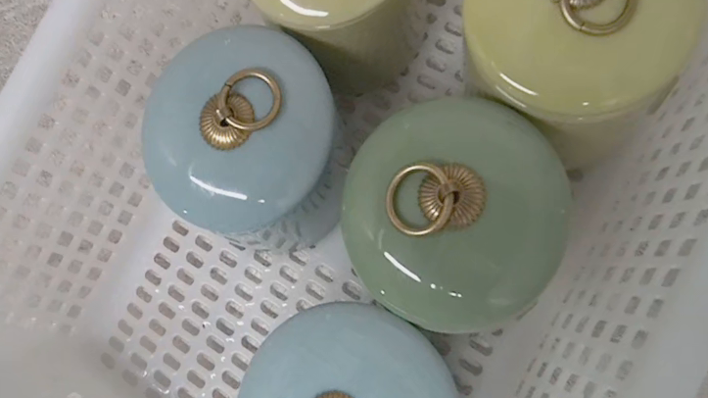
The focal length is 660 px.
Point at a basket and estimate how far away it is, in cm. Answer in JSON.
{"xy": [71, 329], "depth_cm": 35.7}
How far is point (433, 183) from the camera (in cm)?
23.3
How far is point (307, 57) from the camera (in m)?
0.27
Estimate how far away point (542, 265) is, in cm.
22.5
